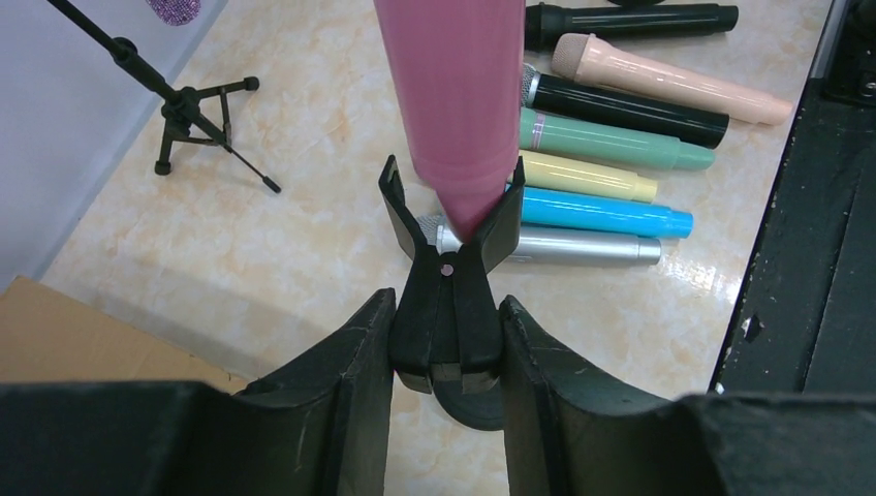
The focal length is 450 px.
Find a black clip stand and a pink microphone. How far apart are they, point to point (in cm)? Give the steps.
Black clip stand: pixel (181, 109), depth: about 44.6 cm
Pink microphone: pixel (591, 62), depth: about 45.3 cm
Difference across the image: about 41.8 cm
Depth difference = 45.3 - 44.6 = 0.7 cm
Total distance = sqrt(difference across the image^2 + depth difference^2) = sqrt(41.8^2 + 0.7^2) = 41.8 cm
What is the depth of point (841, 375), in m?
0.370
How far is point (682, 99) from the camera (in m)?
0.446
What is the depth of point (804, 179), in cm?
42.6
